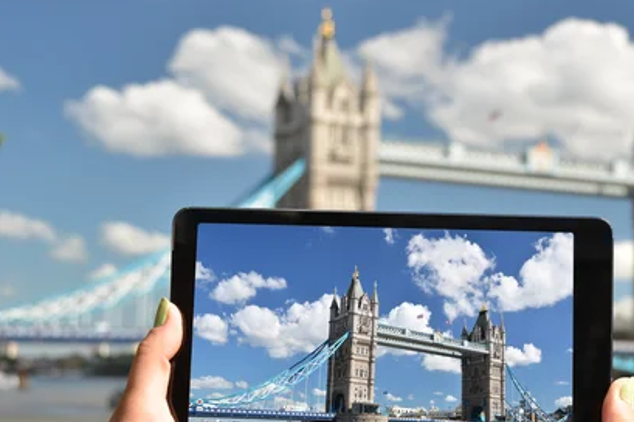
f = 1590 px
Let me know the depth of the tablet at <386, 366>. (Unit: inches) A rough figure will do. Say it as you would aloud. thirty-five inches
